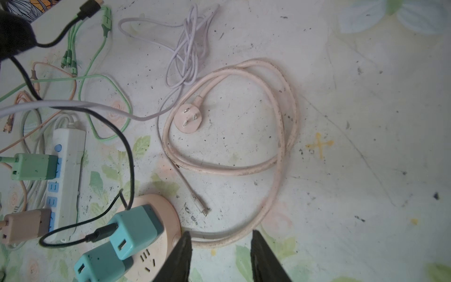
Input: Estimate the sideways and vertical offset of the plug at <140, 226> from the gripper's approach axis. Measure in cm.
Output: 8.7cm left / 6.0cm down
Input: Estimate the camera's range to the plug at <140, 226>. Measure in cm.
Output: 17.2cm
